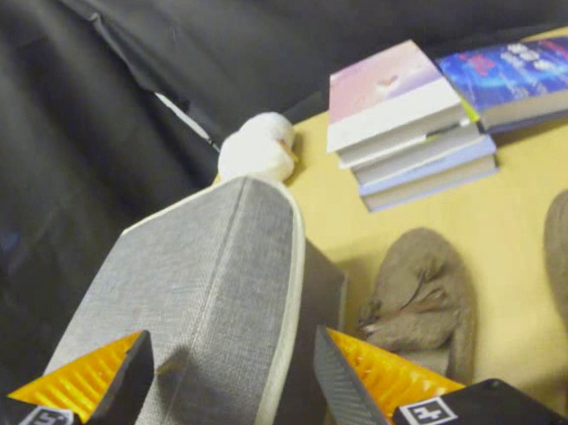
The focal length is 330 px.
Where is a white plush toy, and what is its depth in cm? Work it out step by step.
Position in the image: (254, 148)
Endpoints: (220, 147), (290, 147)
Span in the image = 290 - 220 = 70 px
Physical span ~ 11.4 cm
Distance = focal length * physical span / span in the image = 330 * 11.4 / 70 = 53.7 cm
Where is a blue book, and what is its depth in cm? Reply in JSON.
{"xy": [505, 91], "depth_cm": 25.2}
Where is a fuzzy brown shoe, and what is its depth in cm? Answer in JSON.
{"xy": [419, 310], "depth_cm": 18.3}
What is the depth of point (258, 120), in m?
0.570
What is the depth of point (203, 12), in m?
0.649
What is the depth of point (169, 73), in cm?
79.8
